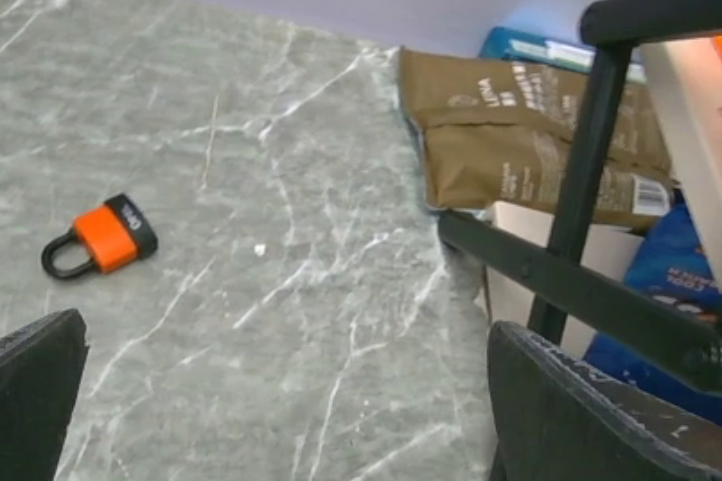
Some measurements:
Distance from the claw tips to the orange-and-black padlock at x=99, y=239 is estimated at 34.3cm.
